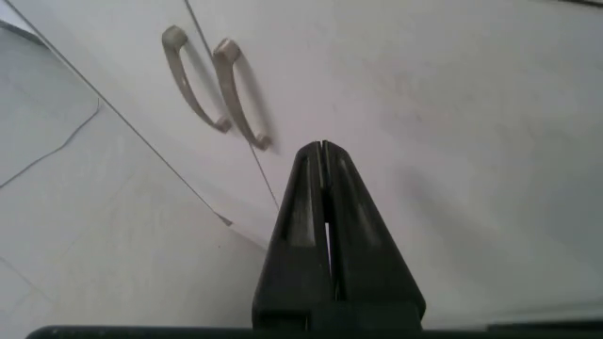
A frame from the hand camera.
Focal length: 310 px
Relative to the camera, is the point at (433, 249) farther off than the point at (18, 128)? Write 1 for yes and 0 for no.
0
Can you see whether the point at (401, 64) or the point at (413, 249) is farther from the camera?
the point at (413, 249)
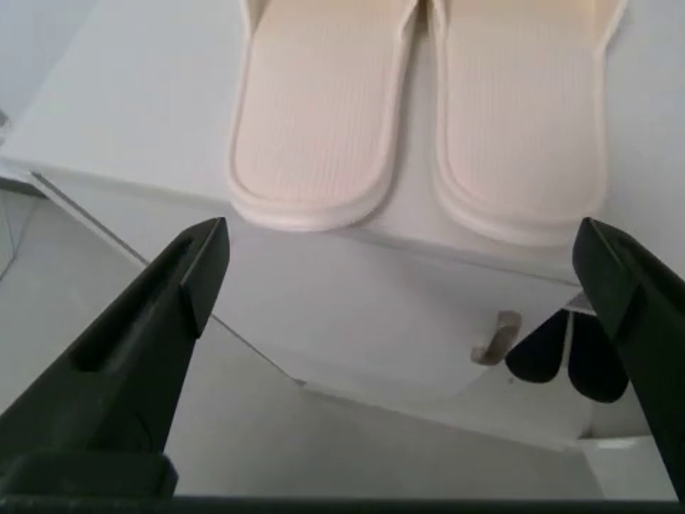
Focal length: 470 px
Relative to the camera, is the point at (57, 463) farther off than the point at (296, 52)? Write 1 for yes and 0 for no.
0
Can you see whether the point at (581, 399) or the point at (637, 454) is farther from the camera?
the point at (581, 399)
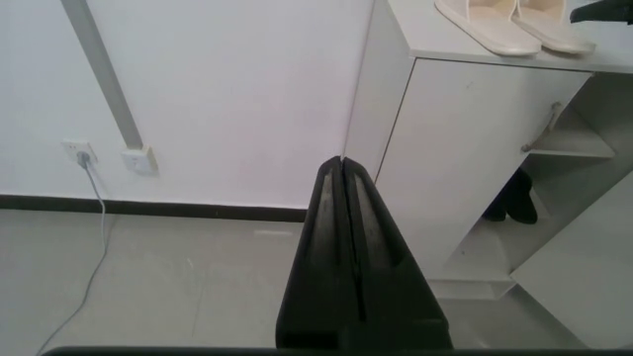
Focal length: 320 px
Relative to the camera, is the point at (379, 91) farther off than the point at (523, 309)? Write 1 for yes and 0 for no.
0
Can you see whether the point at (125, 18) or the point at (161, 265) is farther from the camera?
the point at (161, 265)
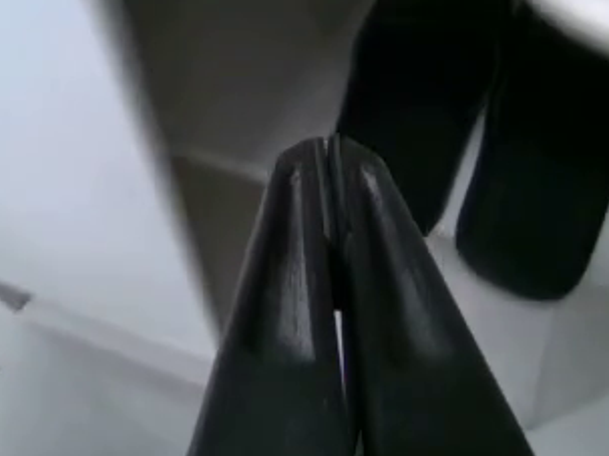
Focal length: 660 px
Relative to the camera, is the point at (551, 290) farther off than the point at (370, 9)? Write 1 for yes and 0 for no.
0
Can you see whether the point at (105, 316) or the point at (67, 115) is farther from the camera?
the point at (105, 316)
